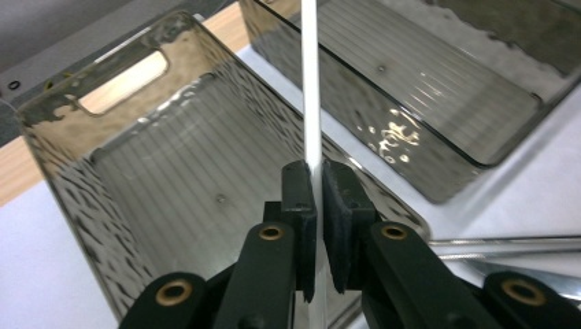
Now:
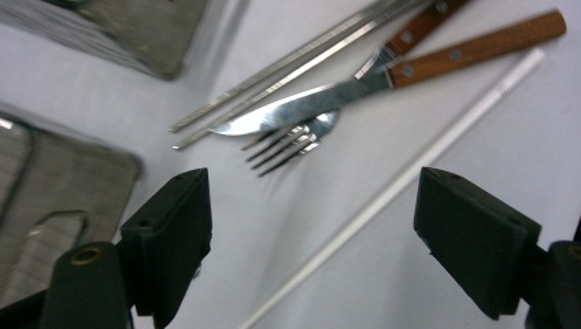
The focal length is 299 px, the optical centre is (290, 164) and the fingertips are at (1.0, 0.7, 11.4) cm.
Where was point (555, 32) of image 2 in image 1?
out of view
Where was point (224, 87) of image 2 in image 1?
[477, 230]
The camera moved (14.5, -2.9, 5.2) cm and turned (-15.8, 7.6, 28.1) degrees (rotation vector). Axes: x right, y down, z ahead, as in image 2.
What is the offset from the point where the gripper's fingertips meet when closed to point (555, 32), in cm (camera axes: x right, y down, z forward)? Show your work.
Match in image 1: out of view, so can't triangulate
Depth by eye ~ 16.2 cm
Right of the camera ~ 14.5 cm
Down from the camera ~ -7.3 cm
Offset = (right, down, depth) - fingertips = (14.5, -7.3, 16.2) - (1.0, 0.7, 11.4) = (13.5, -8.0, 4.8) cm
Between the fingers? no
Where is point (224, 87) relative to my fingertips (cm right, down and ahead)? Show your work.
Match in image 1: (477, 230)
Lens distortion: small
With the camera's turn undone = (477, 230) rotated by (15.8, -7.6, -28.1) degrees = (419, 67)
Disparity in x = 419 - 224 = 195 px
Pixels from centre = 419 - 290 = 129 px
Depth = (focal length * move right - pixels from centre * move ahead) / disparity = (299 * 14.5 - 129 * 5.2) / 195 = (4335.5 - 670.8) / 195 = 3664.7 / 195 = 18.8 cm
Right of the camera = (x - centre x) * depth / focal length = (224 - 290) * 18.8 / 299 = -4.1 cm
Down from the camera = (y - centre y) * depth / focal length = (87 - 164) * 18.8 / 299 = -4.8 cm
Offset = (right, down, depth) - fingertips = (-4.1, -4.8, 18.8) - (1.0, 0.7, 11.4) = (-5.1, -5.5, 7.4) cm
Between the fingers? no
